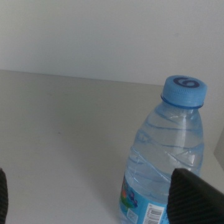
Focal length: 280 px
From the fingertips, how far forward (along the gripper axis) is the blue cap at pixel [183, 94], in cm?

9.6 cm

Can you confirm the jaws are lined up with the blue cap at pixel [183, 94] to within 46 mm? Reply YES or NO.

NO

